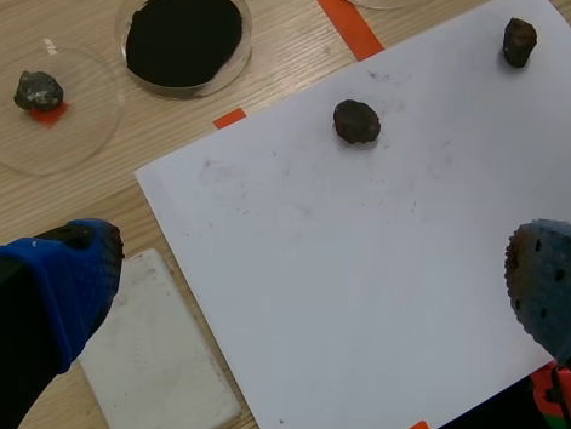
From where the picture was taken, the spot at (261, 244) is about 272mm away.
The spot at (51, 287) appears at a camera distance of 83mm.
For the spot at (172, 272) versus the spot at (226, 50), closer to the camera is the spot at (172, 272).
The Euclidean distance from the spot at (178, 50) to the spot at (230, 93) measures 47mm.
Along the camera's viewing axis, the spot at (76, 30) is 321mm out.
